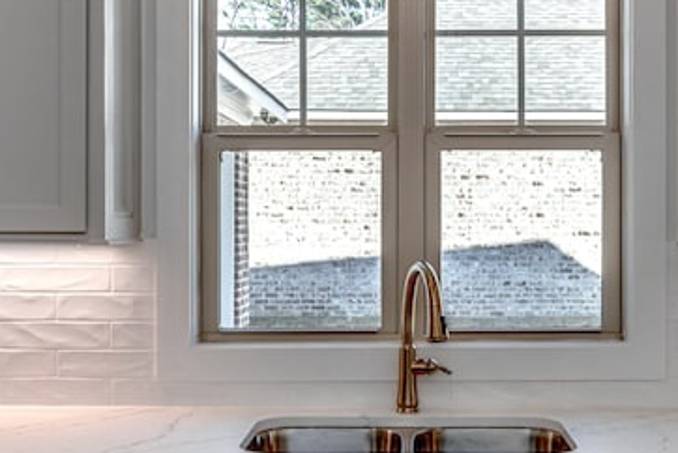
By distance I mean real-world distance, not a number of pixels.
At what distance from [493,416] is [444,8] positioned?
103cm

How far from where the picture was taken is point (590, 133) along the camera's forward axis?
2748mm

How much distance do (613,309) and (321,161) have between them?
0.84m

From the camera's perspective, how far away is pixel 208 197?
9.26 ft

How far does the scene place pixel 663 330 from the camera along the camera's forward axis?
8.77 ft

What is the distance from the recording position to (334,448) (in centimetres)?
263

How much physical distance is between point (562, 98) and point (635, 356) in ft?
2.23

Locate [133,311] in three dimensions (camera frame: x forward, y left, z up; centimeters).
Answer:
(278, 51, -21)

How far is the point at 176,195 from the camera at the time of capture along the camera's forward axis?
8.93ft

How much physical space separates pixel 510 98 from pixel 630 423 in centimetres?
87

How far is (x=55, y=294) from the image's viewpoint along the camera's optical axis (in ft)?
9.18

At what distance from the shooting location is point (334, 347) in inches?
107

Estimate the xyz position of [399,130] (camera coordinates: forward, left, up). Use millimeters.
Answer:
(2781, -155, 246)

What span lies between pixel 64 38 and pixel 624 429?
1509mm

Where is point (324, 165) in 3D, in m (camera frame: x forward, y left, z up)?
(2.82, 0.04, 0.16)

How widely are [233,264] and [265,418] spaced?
17.3 inches

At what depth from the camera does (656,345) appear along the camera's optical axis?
2.67 meters

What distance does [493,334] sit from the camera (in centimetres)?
278
